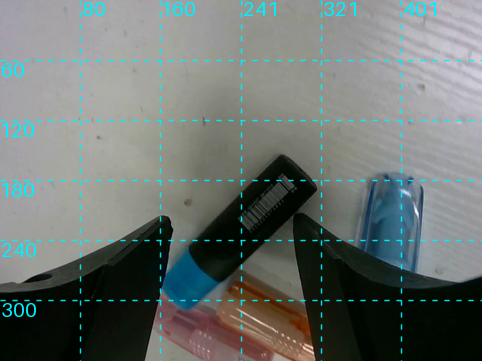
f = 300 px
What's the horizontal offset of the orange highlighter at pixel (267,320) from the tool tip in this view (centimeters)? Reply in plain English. Close to 2 cm to the right.
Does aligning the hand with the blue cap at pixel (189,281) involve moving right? nope
